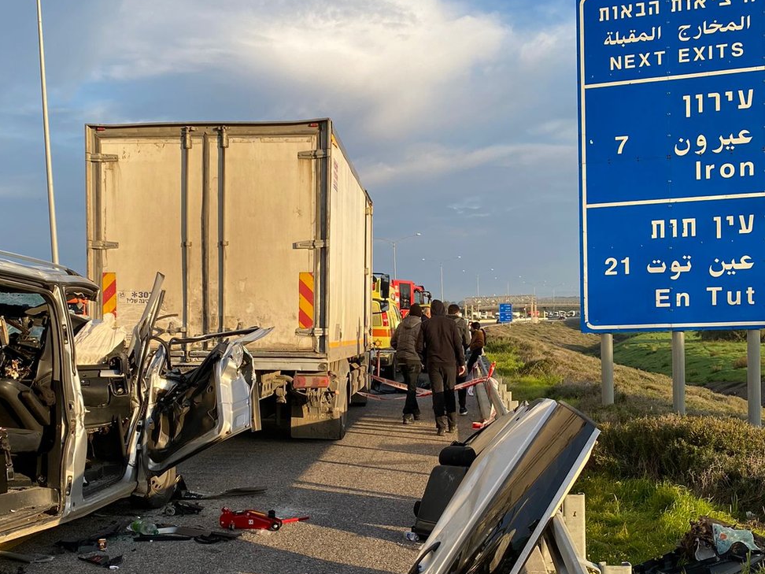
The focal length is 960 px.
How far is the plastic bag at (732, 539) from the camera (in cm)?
625.0
